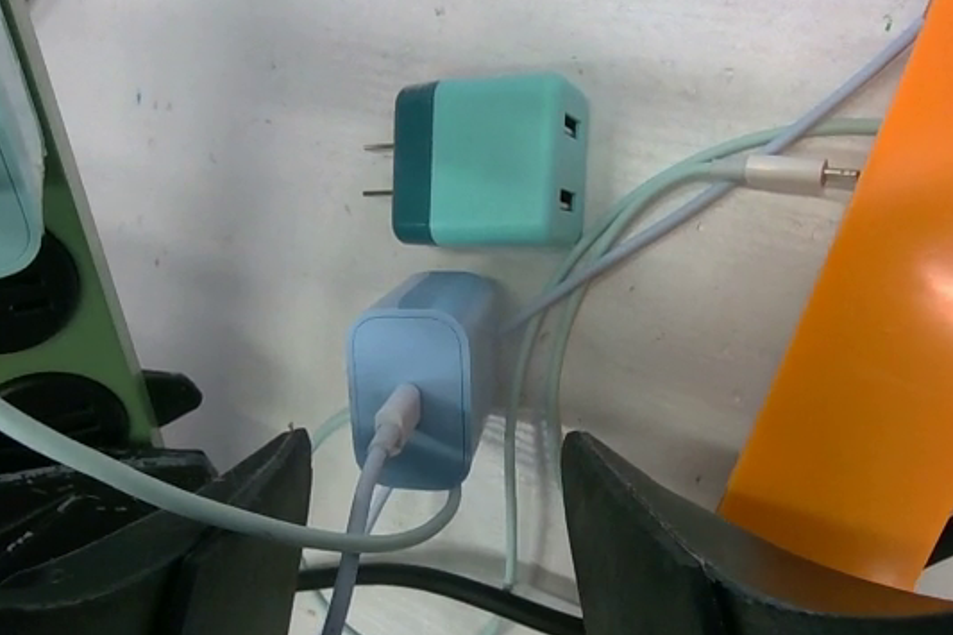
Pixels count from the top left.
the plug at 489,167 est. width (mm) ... 49
